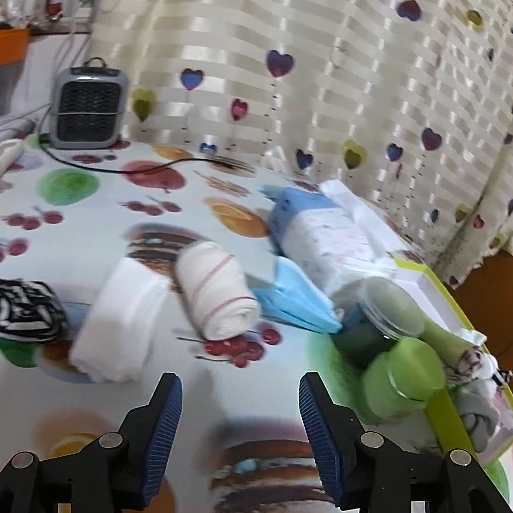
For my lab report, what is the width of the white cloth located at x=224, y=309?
4.6cm

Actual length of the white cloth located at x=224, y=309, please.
7.9cm

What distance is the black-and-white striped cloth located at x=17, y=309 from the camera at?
16.7cm

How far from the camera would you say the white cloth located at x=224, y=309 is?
20.7cm

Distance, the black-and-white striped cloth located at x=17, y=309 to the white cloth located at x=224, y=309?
14.2cm

